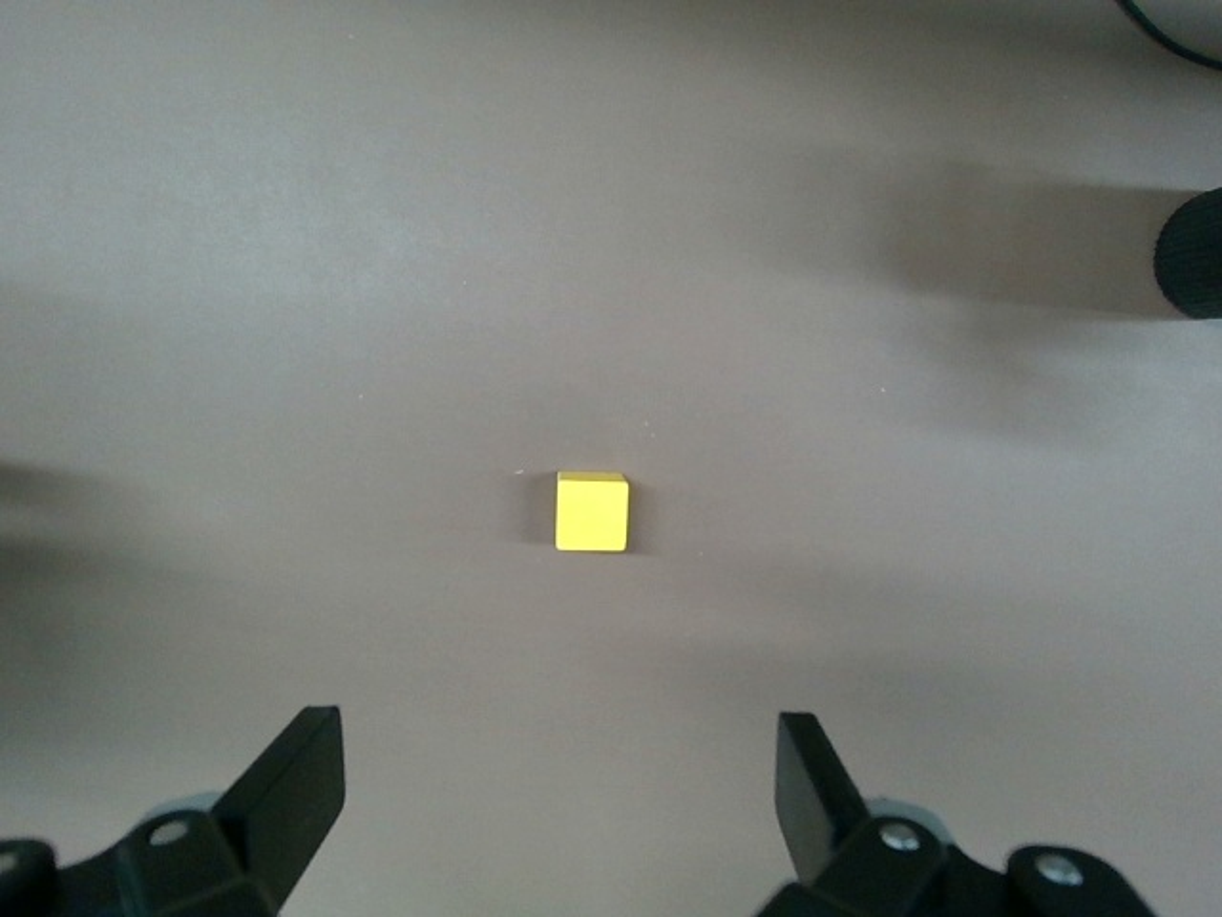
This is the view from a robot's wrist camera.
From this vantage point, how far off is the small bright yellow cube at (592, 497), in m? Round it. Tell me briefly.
About 0.52m.
